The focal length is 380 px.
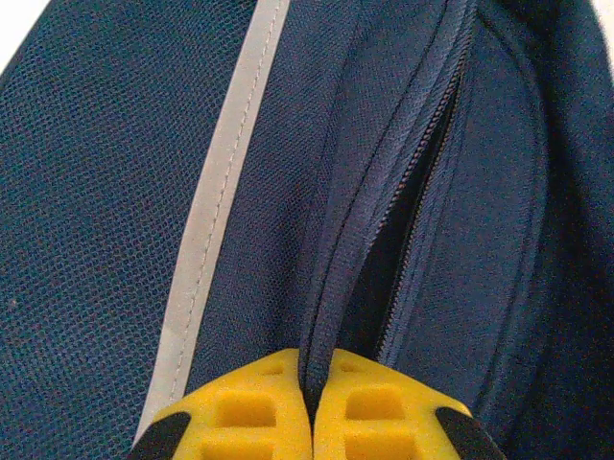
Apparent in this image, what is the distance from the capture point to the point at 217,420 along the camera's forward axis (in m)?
0.063

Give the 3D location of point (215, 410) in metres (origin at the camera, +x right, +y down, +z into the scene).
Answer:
(-0.016, 0.031, 0.065)

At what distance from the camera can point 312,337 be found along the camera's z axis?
74 mm

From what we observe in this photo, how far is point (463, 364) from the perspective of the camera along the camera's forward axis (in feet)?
0.379

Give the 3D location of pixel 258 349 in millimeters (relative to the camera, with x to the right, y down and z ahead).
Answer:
(-14, 34, 107)

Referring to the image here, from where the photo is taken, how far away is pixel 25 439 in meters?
0.098

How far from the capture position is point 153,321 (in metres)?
0.104

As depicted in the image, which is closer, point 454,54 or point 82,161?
point 454,54

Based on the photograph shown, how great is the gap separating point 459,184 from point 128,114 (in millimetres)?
106

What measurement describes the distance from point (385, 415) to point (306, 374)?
1.7 cm

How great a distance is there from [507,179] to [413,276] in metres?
0.052

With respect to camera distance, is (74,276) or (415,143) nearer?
(415,143)

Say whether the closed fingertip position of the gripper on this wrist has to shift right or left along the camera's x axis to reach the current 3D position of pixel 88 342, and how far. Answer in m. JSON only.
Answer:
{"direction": "left", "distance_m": 0.061}

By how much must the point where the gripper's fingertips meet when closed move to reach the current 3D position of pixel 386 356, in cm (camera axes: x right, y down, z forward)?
(1.9, -0.2, 0.5)

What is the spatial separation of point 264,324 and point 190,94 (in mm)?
72

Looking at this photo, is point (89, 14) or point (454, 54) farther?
point (89, 14)

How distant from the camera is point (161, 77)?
4.61 inches

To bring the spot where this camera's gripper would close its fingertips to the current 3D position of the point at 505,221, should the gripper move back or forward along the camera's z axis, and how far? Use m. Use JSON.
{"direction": "forward", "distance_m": 0.029}

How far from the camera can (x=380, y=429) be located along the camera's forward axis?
5.9 centimetres

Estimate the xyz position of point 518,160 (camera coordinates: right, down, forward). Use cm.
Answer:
(7.1, -2.3, 12.7)

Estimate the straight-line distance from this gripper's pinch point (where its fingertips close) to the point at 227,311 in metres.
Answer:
0.029

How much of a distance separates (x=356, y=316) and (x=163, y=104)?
3.36 inches

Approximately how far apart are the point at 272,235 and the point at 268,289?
0.052 ft

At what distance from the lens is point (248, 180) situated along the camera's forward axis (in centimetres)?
10.9

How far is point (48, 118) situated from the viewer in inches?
4.57
